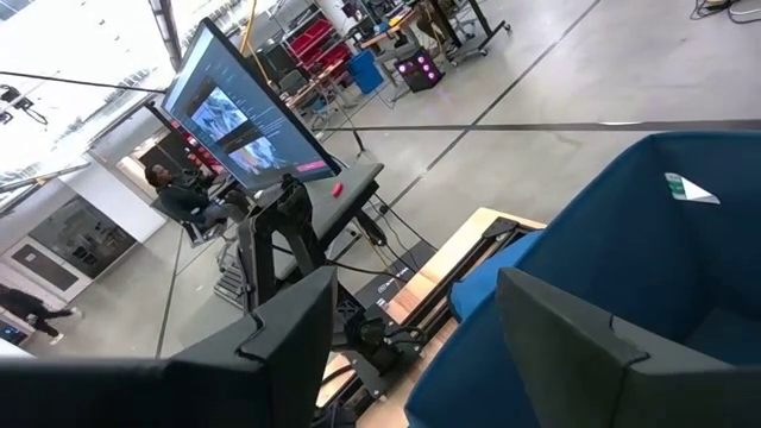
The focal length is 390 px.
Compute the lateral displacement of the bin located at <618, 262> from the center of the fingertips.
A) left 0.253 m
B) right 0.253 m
B) right 0.253 m
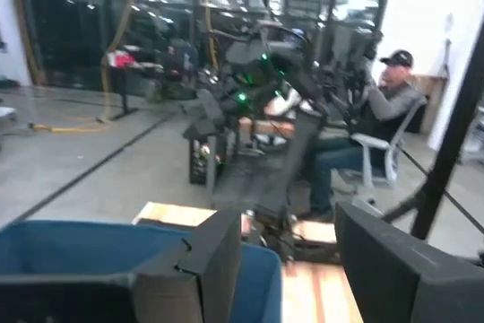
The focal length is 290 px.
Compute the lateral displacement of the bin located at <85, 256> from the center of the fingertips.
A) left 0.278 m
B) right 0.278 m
A) left 0.278 m
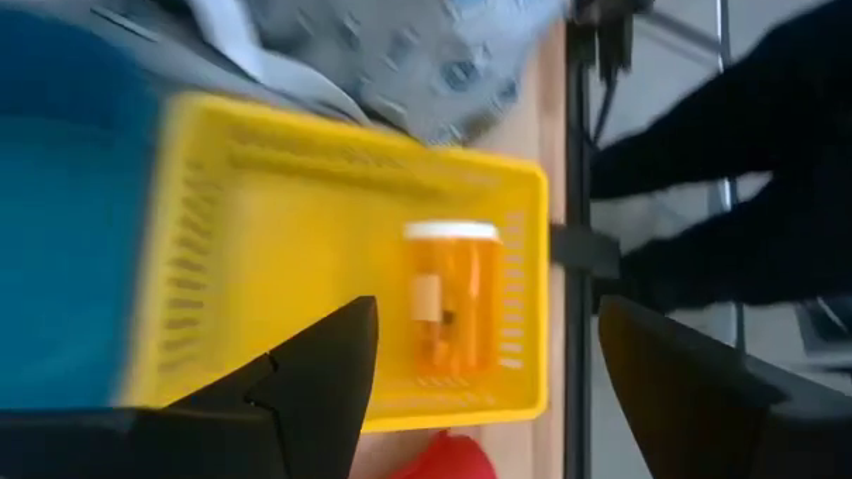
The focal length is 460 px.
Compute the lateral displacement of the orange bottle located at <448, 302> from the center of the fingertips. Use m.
Left 0.013 m.
